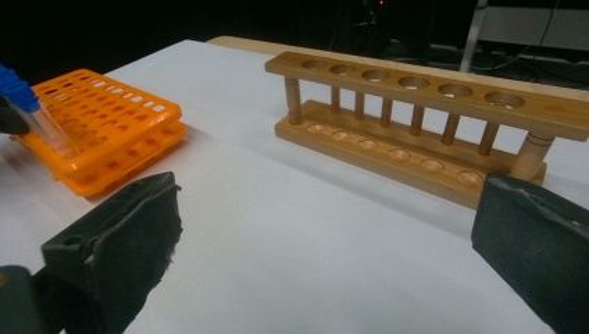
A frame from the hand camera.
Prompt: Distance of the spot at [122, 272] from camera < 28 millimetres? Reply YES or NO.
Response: NO

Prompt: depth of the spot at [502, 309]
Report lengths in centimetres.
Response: 17.9 centimetres

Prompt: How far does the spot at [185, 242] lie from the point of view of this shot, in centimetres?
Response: 24.1 centimetres

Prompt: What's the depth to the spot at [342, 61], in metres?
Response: 0.268 metres

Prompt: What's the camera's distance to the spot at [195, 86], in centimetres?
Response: 46.5 centimetres

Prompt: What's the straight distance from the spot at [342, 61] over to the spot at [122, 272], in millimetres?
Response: 248 millimetres

